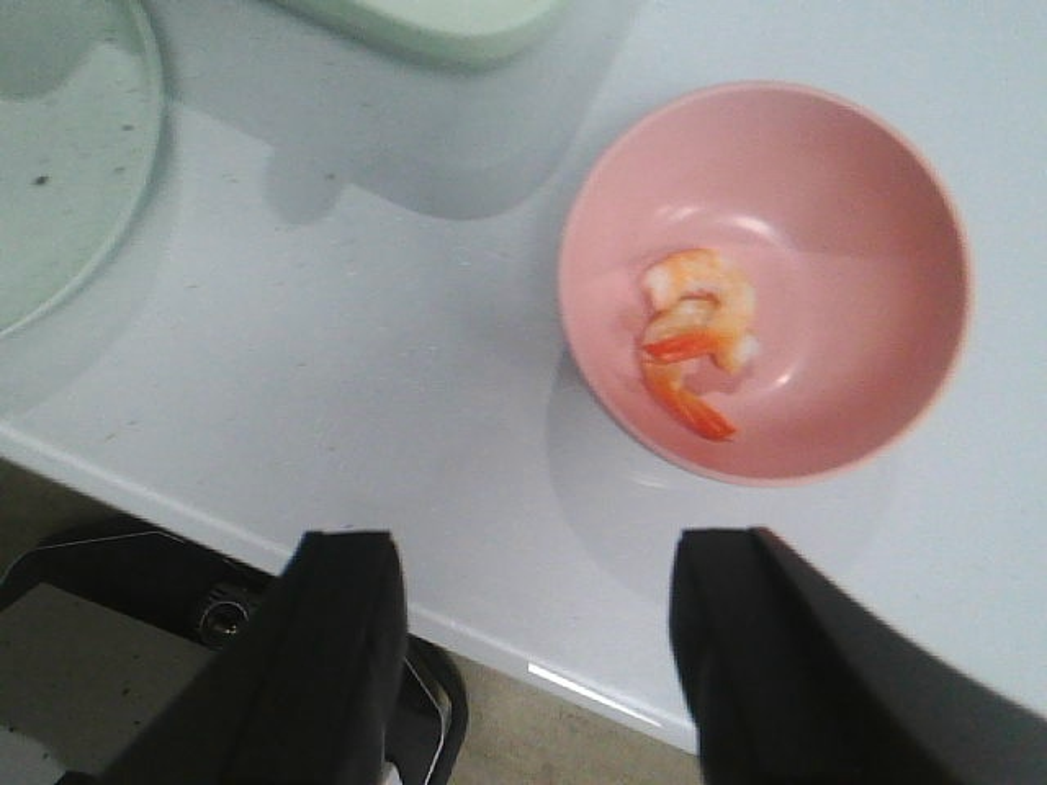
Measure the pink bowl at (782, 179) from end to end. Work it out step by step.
True span ~ 13.4 cm
Endpoints: (560, 283), (967, 283)
Span in the image = 967 - 560 = 407 px
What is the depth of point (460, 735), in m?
0.96
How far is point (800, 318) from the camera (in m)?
0.31
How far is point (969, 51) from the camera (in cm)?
34.4
